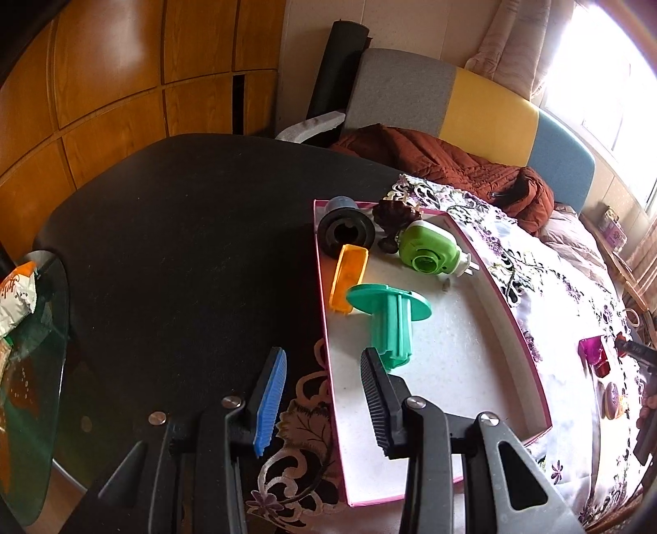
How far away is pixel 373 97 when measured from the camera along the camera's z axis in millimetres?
771

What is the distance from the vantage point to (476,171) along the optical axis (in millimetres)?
632

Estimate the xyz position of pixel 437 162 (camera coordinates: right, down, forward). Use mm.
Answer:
(328, -358, 609)

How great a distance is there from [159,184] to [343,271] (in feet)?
1.227

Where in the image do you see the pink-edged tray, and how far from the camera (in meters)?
(472,342), 0.211 meters

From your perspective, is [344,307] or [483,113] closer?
[344,307]

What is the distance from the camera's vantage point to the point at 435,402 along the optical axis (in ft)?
0.565

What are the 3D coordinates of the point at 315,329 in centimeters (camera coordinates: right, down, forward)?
(-0.6, 3.6, 21.1)

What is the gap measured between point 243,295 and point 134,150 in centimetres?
75.7

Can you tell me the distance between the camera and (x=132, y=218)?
289mm

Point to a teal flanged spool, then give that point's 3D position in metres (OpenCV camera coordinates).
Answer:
(390, 316), at (0.050, 0.022, 0.181)

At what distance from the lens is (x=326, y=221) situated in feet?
0.799

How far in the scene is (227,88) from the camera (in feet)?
2.527

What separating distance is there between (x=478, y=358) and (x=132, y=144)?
96.1 cm

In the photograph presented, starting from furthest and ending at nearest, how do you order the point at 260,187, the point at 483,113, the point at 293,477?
the point at 483,113 → the point at 260,187 → the point at 293,477

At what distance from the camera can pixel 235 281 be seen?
236mm

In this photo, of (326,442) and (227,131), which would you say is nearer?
(326,442)

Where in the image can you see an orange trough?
(348, 279)

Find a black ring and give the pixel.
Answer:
(347, 234)

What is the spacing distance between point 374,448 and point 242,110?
4.093 ft

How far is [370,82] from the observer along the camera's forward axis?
741mm
